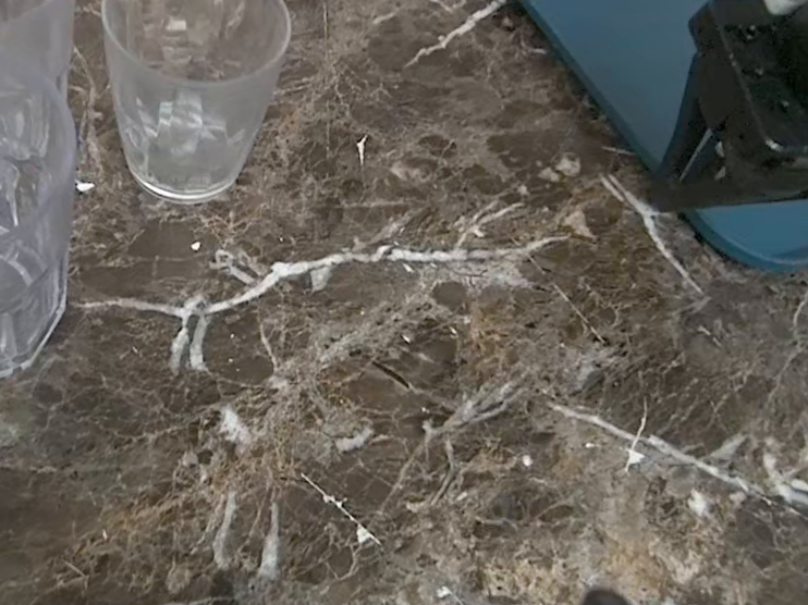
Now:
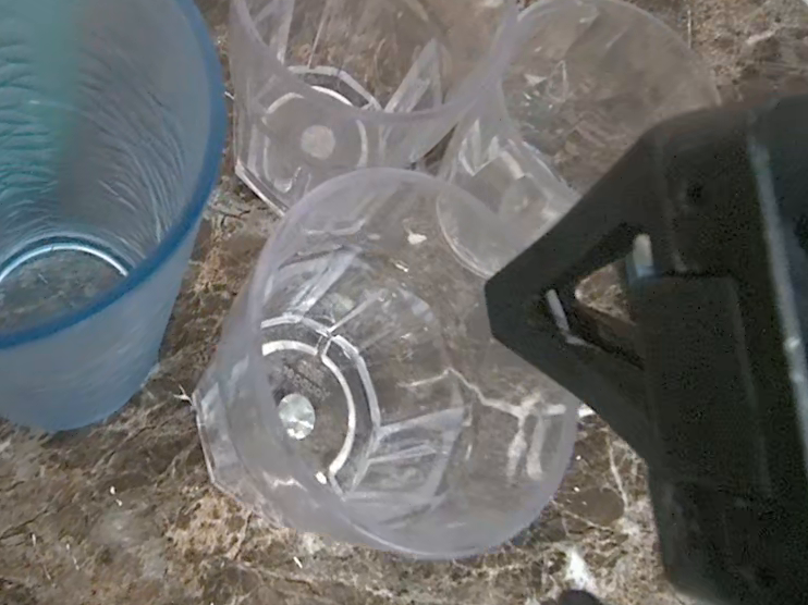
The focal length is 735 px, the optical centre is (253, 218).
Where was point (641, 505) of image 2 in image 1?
[287, 363]
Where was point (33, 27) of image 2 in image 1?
out of view
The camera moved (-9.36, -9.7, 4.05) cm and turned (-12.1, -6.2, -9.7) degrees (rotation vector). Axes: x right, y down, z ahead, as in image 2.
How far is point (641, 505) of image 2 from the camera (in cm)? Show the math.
In image 1: (287, 363)
Lens distortion: small, but non-square pixels can throw off triangulation
Estimated depth ≈ 25.5 cm
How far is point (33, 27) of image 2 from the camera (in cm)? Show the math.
In image 1: out of view, so can't triangulate
Estimated depth ≈ 16.7 cm
